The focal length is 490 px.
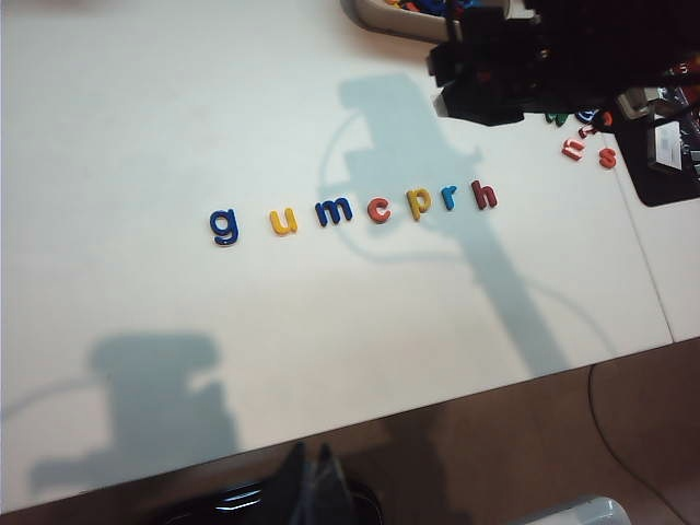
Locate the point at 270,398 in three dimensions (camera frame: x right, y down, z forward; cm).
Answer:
(-7.6, 11.6, 42.8)

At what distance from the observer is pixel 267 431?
42.1 cm

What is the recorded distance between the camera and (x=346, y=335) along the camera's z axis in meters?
0.460

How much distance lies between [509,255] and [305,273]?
8.67 inches

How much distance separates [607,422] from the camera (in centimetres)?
131.7

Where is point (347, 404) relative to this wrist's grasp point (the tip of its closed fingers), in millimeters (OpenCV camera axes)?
(-2, 88, 349)

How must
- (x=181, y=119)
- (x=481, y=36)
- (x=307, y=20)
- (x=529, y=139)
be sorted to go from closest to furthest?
(x=481, y=36), (x=181, y=119), (x=307, y=20), (x=529, y=139)

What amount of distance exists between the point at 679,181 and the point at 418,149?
343 millimetres

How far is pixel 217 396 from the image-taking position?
418 millimetres

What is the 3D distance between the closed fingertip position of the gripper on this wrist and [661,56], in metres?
0.222

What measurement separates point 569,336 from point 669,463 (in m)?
1.119

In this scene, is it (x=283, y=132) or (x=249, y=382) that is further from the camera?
(x=283, y=132)

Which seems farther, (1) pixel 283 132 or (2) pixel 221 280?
(1) pixel 283 132

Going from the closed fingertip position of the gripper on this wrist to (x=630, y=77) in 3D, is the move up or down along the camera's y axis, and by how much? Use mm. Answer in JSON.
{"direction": "up", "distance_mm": 125}

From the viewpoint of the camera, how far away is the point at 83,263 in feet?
1.373

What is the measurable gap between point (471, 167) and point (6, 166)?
443 mm

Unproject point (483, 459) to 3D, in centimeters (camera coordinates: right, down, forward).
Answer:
(30.1, 47.4, 120.6)

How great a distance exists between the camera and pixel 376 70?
1.798 feet

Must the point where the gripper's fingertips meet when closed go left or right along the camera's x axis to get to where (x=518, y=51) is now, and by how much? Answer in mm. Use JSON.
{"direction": "right", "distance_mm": 88}

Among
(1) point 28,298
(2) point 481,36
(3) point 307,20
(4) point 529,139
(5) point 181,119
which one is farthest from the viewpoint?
(4) point 529,139

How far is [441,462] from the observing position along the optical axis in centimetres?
117.8

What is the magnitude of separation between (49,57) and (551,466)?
1.300 meters

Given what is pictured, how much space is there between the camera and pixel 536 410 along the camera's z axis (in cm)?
127.2

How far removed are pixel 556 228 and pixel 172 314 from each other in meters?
0.409

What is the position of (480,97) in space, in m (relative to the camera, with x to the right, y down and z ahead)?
(0.064, -0.087, 0.262)

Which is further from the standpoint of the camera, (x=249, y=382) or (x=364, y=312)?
(x=364, y=312)

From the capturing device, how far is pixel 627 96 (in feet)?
2.029
